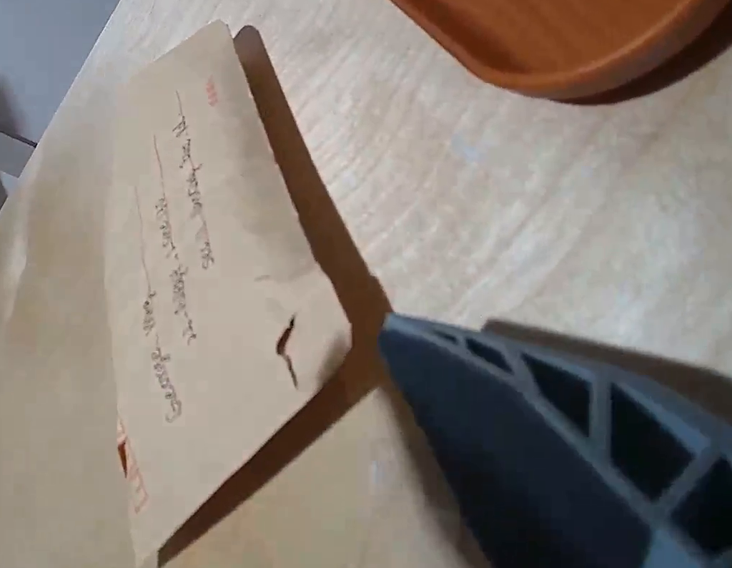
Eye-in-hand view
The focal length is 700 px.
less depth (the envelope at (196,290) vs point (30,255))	The envelope at (196,290).
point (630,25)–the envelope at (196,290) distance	11.7 centimetres.
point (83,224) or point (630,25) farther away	Point (83,224).
